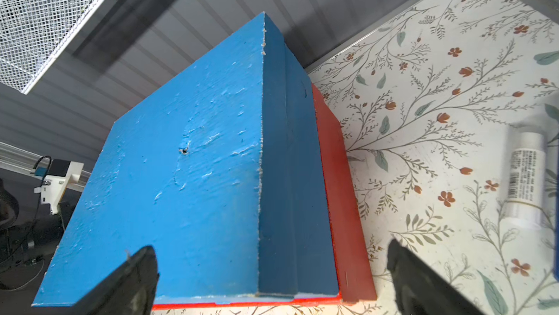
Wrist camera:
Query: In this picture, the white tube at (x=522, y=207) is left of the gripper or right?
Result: Right
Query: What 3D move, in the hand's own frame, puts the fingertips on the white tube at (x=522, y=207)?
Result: Right by 9.4in, down by 3.2in, forward by 4.4in
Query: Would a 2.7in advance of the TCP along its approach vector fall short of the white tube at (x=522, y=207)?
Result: Yep
